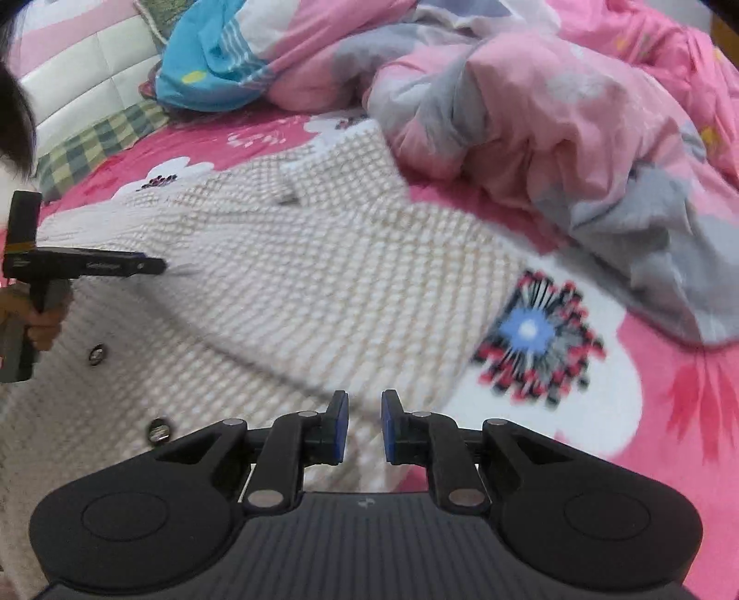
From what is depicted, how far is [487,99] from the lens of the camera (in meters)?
0.232

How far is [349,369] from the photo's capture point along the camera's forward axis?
202 millimetres

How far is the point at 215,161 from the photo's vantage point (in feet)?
1.572

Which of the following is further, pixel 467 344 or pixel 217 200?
pixel 217 200

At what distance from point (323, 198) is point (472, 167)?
0.531 feet

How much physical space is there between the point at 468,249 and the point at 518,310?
0.059 metres

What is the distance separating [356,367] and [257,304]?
0.298 feet

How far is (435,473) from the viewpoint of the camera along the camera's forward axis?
0.213 ft

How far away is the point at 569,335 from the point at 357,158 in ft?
0.843

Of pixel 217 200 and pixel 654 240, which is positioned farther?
pixel 217 200

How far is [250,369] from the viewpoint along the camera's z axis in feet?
0.706

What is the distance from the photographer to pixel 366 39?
15.62 inches

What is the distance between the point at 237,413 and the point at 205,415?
2.3cm

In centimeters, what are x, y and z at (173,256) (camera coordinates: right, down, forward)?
(-19.1, -6.0, 29.8)

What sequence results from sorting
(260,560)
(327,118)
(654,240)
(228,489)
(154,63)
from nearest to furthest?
1. (260,560)
2. (228,489)
3. (654,240)
4. (327,118)
5. (154,63)

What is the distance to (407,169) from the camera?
36.7cm

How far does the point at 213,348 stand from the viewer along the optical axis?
0.228 metres

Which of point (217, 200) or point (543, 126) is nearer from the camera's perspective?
point (543, 126)

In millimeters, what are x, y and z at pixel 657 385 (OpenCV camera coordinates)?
(219, 52, 187)

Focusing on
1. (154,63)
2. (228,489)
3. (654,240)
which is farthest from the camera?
(154,63)

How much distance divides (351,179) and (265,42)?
0.366 metres

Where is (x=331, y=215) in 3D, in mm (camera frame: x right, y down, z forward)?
(-32, -89, 293)

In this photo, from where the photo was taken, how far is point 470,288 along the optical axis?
0.742ft
